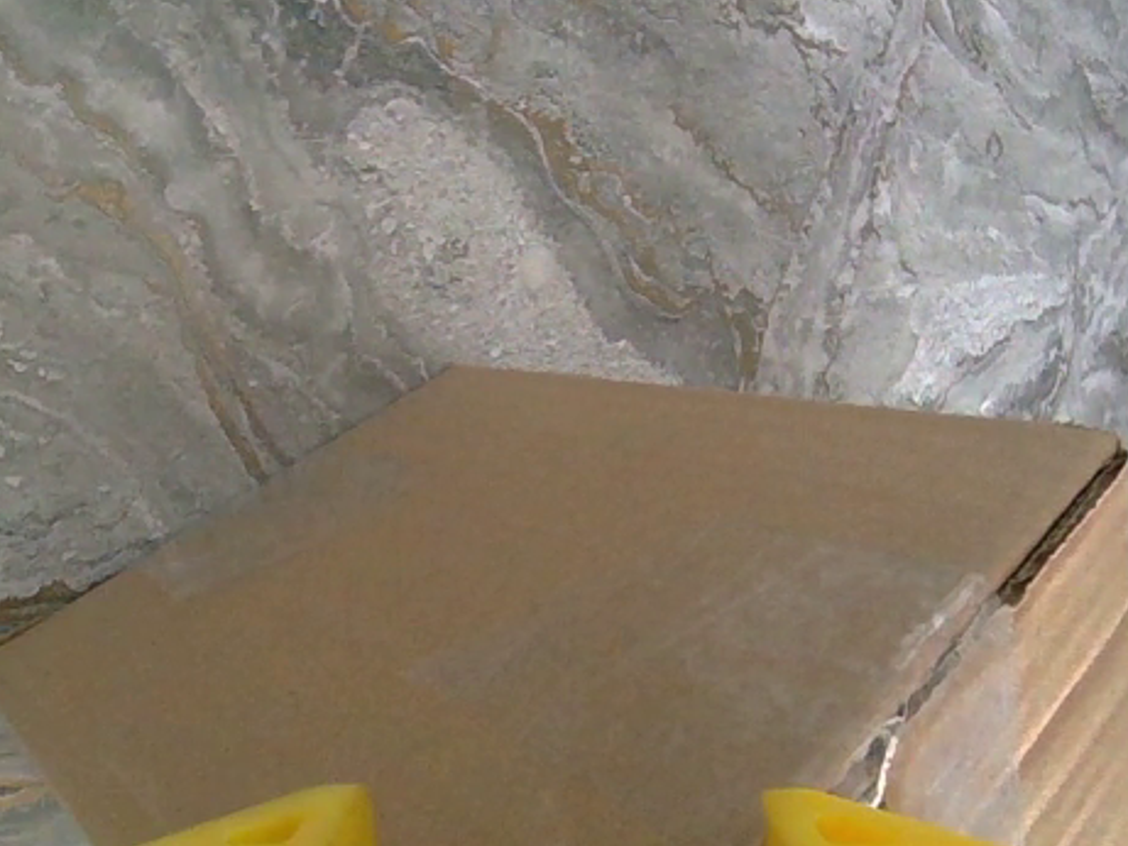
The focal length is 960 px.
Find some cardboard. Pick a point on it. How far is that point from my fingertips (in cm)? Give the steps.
Where the fingertips would meet: at (549, 831), depth ≈ 9.3 cm
Cardboard: at (576, 614), depth ≈ 13.2 cm
Forward = object depth - fingertip depth = 13.2 - 9.3 = 3.9 cm
Right of the fingertips ≈ 0.4 cm
Down from the fingertips ≈ -1.5 cm
Straight-line distance = √(forward² + right² + down²) = √(3.9² + 0.4² + (-1.5)²) = 4.2 cm
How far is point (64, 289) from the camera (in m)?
0.191
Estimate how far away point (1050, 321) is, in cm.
46.8
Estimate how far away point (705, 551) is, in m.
0.135
